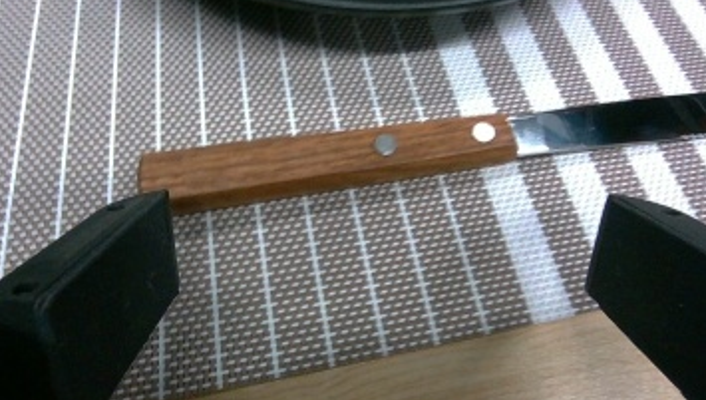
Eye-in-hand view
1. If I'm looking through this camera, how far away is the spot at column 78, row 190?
113mm
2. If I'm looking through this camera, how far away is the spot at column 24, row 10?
135mm
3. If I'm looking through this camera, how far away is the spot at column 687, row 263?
68mm
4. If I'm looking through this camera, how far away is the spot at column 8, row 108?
121mm
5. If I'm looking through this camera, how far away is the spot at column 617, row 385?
103mm
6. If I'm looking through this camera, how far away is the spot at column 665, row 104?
133mm
